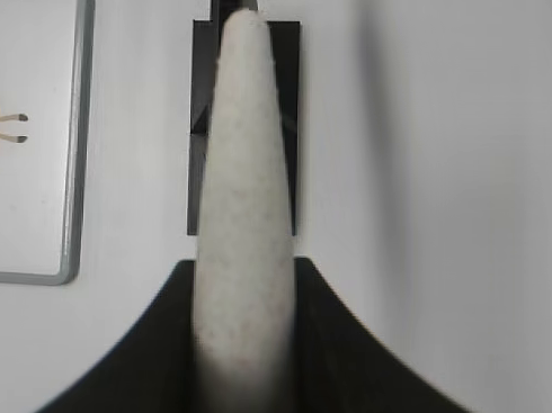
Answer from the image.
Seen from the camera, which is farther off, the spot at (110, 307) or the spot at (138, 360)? The spot at (110, 307).
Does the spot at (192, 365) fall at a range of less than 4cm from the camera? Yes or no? No.
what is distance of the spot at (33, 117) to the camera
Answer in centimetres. 40.1cm.
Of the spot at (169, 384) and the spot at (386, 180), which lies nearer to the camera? The spot at (169, 384).
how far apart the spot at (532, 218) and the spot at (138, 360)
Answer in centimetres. 38.2cm.
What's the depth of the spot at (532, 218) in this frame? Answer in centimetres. 40.5cm.
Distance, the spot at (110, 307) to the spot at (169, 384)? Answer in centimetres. 35.5cm.
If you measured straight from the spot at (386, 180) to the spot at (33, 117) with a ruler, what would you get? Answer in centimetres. 26.4cm.
